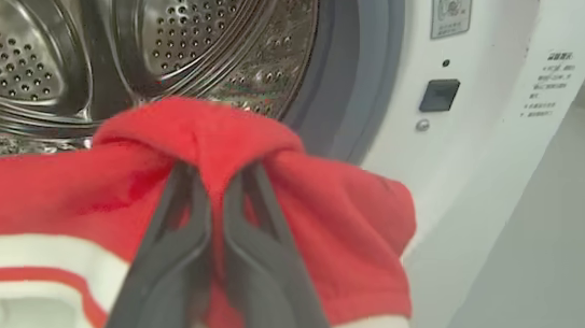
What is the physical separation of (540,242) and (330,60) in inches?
32.79

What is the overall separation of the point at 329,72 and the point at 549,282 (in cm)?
77.0

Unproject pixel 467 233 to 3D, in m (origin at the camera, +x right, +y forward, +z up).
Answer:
(0.131, 0.430, -0.053)

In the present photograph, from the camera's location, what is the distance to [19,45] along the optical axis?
604 millimetres

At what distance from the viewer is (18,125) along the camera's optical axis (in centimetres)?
64.6

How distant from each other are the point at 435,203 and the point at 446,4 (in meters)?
0.15

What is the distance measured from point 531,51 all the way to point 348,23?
111 mm

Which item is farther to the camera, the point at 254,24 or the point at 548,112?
the point at 254,24

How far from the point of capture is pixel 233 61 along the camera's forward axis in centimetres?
70.4

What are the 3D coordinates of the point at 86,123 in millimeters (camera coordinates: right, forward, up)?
(-275, 685, 54)

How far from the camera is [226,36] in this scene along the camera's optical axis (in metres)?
0.71

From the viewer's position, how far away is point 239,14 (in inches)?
27.47

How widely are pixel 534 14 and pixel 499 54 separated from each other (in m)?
0.03

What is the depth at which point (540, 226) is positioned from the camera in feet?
3.55

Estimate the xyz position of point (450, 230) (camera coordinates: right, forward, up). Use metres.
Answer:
(0.116, 0.418, -0.049)

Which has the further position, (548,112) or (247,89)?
(247,89)

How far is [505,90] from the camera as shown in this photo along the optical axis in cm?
35.1

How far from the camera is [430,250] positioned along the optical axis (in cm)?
42.4

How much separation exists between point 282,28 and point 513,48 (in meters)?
0.37

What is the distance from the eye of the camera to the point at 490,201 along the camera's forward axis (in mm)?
414
